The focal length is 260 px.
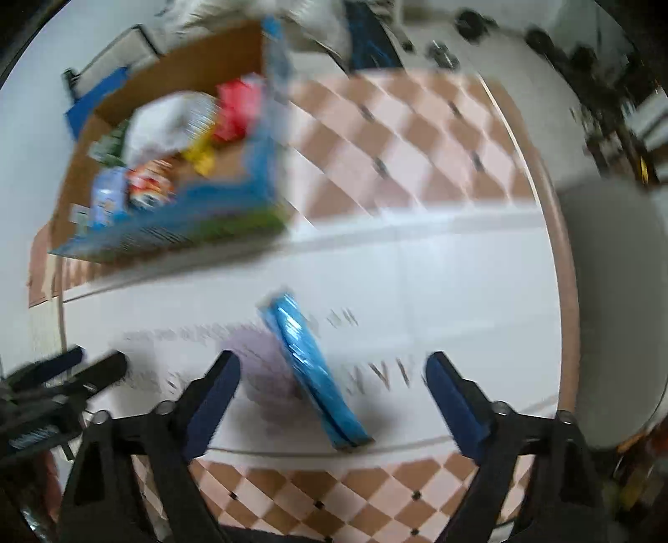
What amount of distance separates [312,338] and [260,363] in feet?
0.20

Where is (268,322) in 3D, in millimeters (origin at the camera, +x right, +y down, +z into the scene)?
(-61, 38, 239)

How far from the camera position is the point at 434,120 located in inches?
9.60

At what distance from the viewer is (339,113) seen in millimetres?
257

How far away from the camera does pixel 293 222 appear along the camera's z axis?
0.827 feet

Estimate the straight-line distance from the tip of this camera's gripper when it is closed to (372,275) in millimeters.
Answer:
124

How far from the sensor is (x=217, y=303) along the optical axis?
25.5cm

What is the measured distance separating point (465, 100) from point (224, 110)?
30.3 cm

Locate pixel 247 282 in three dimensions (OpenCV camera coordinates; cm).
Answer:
(-8.6, -0.1, 25.3)

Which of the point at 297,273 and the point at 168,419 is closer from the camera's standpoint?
the point at 168,419

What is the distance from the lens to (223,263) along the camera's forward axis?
0.845 ft

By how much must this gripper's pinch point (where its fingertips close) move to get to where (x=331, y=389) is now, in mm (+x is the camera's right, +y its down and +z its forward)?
(-2, 62, 95)

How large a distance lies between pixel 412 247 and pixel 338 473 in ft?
0.83

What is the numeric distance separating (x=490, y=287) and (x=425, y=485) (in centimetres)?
23.4

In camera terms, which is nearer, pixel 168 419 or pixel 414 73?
pixel 168 419

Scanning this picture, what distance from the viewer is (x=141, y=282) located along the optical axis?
0.888 feet

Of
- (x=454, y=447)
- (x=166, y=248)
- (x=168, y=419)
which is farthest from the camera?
(x=166, y=248)

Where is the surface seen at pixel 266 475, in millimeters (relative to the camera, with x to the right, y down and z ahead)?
(-78, 227, 234)

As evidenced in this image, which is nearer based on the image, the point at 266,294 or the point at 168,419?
the point at 168,419

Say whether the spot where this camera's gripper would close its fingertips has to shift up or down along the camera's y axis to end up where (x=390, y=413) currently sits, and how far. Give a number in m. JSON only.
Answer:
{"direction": "down", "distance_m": 0.092}

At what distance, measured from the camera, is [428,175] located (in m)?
0.24

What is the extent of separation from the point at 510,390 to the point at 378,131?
1.058 ft

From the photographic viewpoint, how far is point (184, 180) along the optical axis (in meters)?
0.27

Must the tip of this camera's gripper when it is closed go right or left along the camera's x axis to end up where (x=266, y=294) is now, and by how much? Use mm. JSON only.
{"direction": "left", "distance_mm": 66}

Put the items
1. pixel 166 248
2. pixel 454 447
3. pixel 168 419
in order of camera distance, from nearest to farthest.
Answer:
pixel 168 419 < pixel 454 447 < pixel 166 248

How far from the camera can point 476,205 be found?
23.2cm

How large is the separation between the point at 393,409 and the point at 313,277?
0.15m
